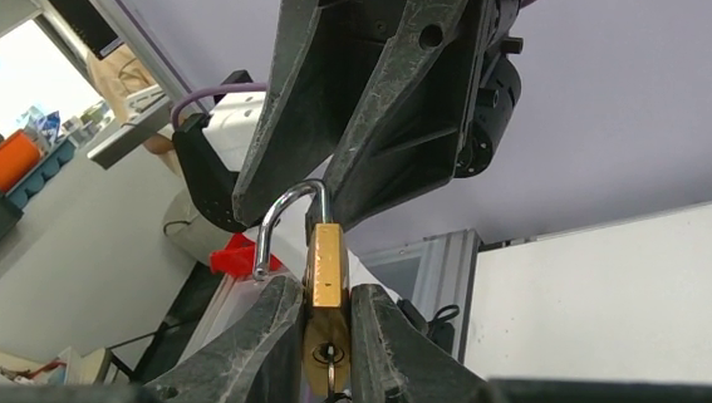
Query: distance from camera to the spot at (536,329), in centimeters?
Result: Close to 68.7 centimeters.
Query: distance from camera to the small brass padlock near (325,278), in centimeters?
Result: Close to 13.6 centimeters.
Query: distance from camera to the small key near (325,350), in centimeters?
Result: Close to 12.9 centimeters.
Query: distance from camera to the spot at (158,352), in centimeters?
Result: Close to 250.6 centimeters.
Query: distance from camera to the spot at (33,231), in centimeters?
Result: Close to 221.8 centimeters.
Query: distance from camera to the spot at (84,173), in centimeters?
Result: Close to 247.6 centimeters.
